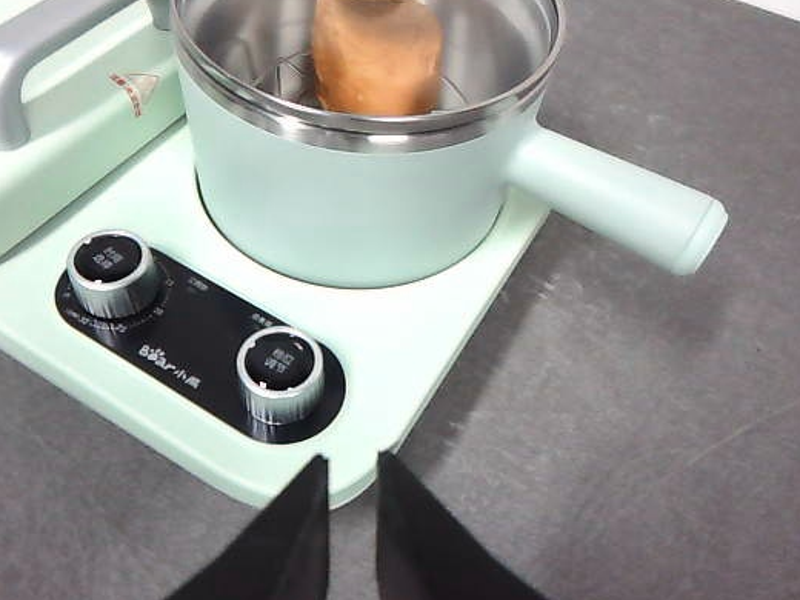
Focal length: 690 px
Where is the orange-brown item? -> Inside the pot
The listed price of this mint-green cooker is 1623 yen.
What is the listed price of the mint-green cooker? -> 1623 yen
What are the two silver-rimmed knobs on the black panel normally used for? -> They are turned to adjust the appliance's settings.
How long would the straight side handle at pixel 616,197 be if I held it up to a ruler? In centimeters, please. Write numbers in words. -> Eight centimetres
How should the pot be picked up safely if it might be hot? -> Hold it by its long side handle and avoid touching the metal rim.
